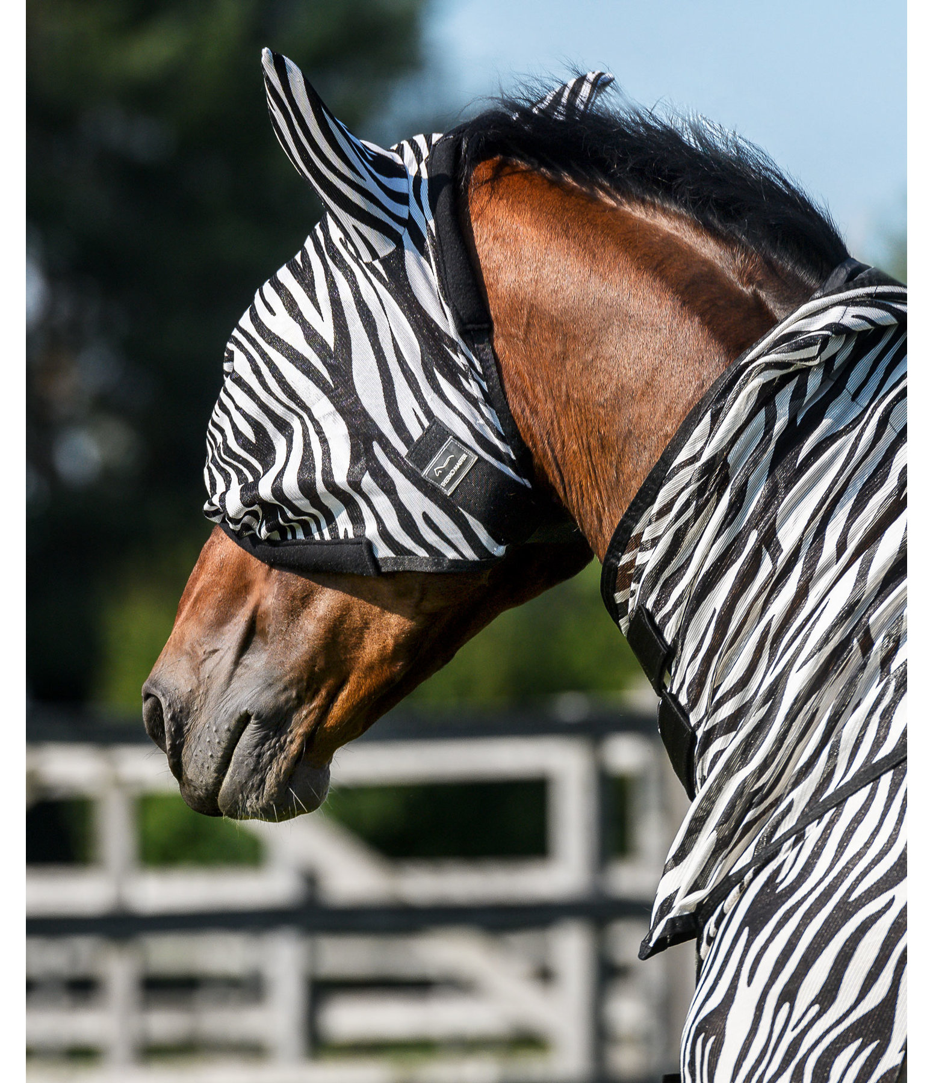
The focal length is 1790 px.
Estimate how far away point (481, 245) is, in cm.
153.2
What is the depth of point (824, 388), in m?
1.381
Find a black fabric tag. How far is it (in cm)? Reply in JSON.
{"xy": [476, 484], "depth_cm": 150.8}
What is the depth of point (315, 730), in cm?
163.5
